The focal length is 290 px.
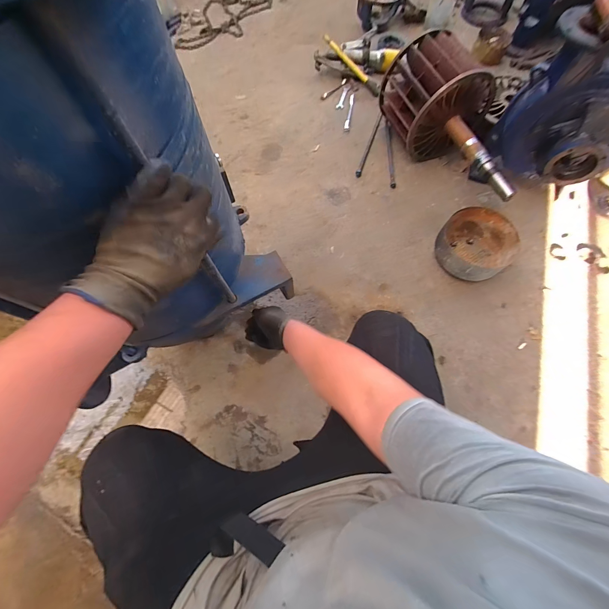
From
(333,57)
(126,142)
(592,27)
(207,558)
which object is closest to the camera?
(126,142)

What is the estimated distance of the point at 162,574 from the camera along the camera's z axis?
0.41 metres

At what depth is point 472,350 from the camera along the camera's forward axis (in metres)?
0.99

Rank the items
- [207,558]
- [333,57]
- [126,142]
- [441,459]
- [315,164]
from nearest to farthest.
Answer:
[126,142], [441,459], [207,558], [315,164], [333,57]

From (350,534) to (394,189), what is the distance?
1187 millimetres

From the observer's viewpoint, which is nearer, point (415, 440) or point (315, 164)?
point (415, 440)

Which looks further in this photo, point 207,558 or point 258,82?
point 258,82

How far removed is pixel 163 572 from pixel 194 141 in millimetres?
609

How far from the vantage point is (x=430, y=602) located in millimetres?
199

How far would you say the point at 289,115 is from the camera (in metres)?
1.36

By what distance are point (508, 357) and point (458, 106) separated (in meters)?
0.92

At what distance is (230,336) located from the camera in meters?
0.98

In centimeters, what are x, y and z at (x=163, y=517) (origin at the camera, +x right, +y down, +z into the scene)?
(-21.7, 32.8, 44.2)

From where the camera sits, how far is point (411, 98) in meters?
1.06

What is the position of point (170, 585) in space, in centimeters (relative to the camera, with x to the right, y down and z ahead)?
(-19.3, 40.5, 41.3)

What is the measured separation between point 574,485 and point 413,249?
0.99m

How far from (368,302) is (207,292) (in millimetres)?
624

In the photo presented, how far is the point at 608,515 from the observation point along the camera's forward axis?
183mm

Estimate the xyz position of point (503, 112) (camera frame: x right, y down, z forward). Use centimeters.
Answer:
(75.0, -72.2, 107.9)

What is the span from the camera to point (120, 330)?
11.25 inches

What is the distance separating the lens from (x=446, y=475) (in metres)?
0.27

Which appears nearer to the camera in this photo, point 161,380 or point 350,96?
point 161,380

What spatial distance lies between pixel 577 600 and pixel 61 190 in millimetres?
467
